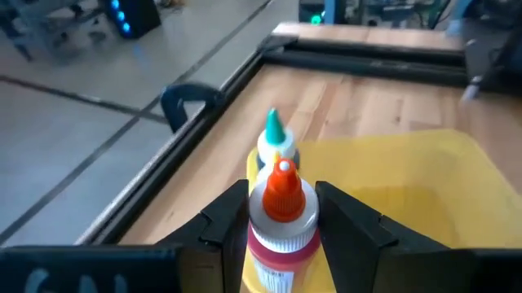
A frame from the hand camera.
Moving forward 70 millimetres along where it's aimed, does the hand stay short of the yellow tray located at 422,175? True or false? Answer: true
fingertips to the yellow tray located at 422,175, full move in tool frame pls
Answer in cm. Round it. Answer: Go 15 centimetres right, 6 centimetres down and 14 centimetres forward.
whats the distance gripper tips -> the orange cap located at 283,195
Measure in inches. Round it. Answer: Approximately 1 inch.
